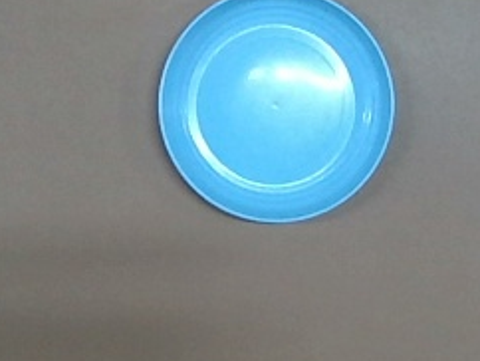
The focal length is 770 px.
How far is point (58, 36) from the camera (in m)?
0.66
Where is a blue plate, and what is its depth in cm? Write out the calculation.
Pixel: (274, 92)
Endpoints: (159, 104), (393, 104)
Apparent span = 393 - 159 = 234 px
Real span ≈ 19.7 cm
Depth = focal length · real span / apparent span = 770 · 19.7 / 234 = 64.8 cm
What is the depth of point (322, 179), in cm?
65.8
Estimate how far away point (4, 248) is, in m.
0.67
